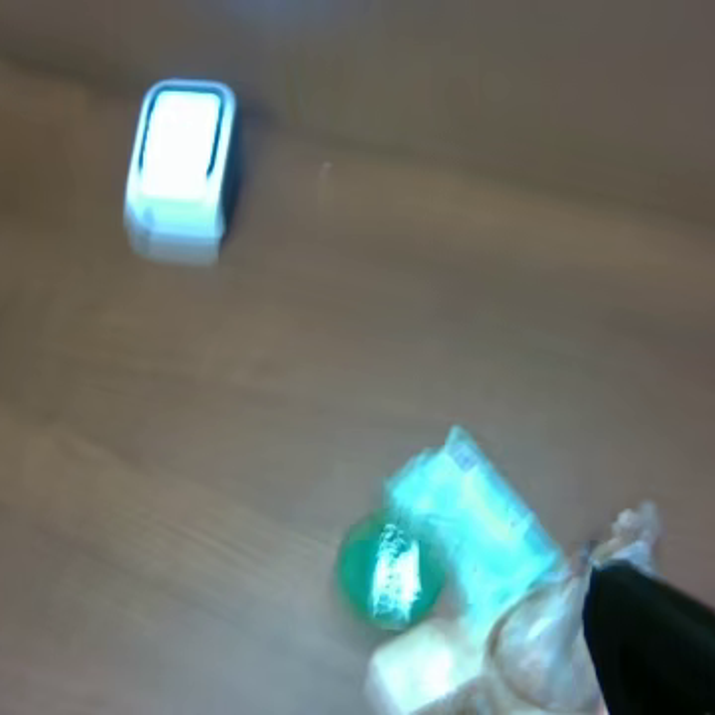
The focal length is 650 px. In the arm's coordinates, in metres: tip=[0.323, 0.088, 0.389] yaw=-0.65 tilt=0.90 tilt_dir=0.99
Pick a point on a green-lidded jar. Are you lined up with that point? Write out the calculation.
Green-lidded jar: pixel (390, 567)
Where the gripper would land if lowered straight down: (332, 661)
Offset right in the image ≈ 0.037 m
Offset up in the image ≈ 0.050 m
Image right, in the arm's axes = (cos(yaw), sin(yaw)) = (cos(-0.65), sin(-0.65)) = (0.796, -0.605)
Image up, in the arm's axes = (-sin(yaw), cos(yaw)) = (0.605, 0.796)
Move = offset right · image right + offset up · image up = 0.037 · (0.796, -0.605) + 0.050 · (0.605, 0.796) = (0.060, 0.017) m
Target = tip + move = (0.323, 0.088) + (0.060, 0.017) = (0.383, 0.105) m
Distance to move = √(0.060² + 0.017²) = 0.062 m
Lined up (within 0.02 m)? 0.062 ≥ 0.02, so no
